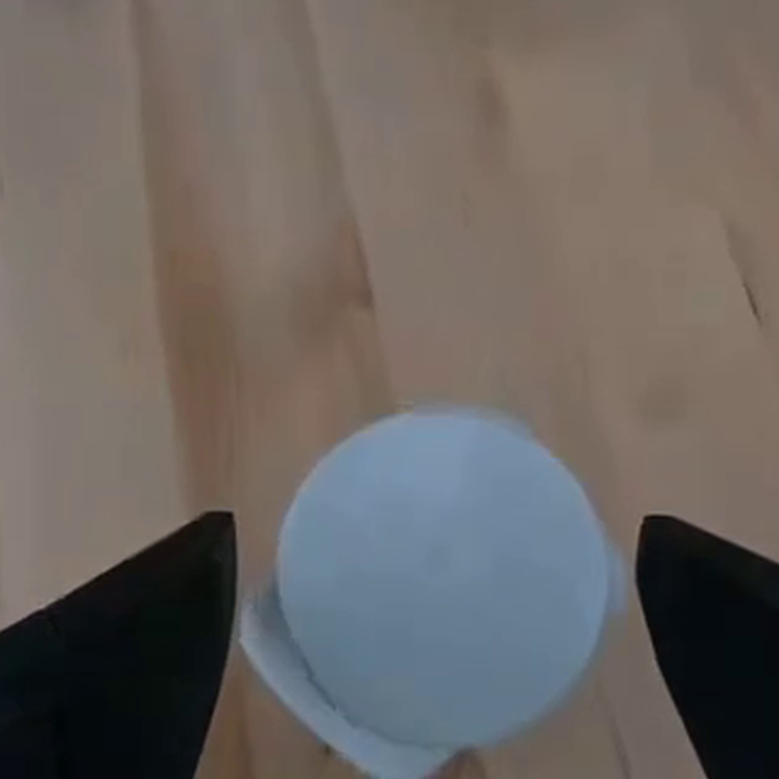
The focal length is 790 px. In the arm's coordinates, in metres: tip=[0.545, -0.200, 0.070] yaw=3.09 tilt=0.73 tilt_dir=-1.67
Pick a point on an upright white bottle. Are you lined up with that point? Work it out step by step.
Upright white bottle: pixel (444, 583)
Where the gripper would land, going straight down: (453, 558)
Offset right in the image ≈ -0.004 m
Offset up in the image ≈ -0.007 m
Image right, in the arm's axes = (cos(yaw), sin(yaw)) = (cos(3.09), sin(3.09)) = (-0.999, 0.052)
Image up, in the arm's axes = (-sin(yaw), cos(yaw)) = (-0.052, -0.999)
Move = offset right × image right + offset up × image up = -0.004 × (-0.999, 0.052) + (-0.007) × (-0.052, -0.999) = (0.004, 0.007) m
New position = tip + move = (0.545, -0.200) + (0.004, 0.007) = (0.549, -0.193) m
Distance to move = √(0.004² + 0.007²) = 0.008 m
Lined up (within 0.02 m)? 0.008 < 0.02, so yes
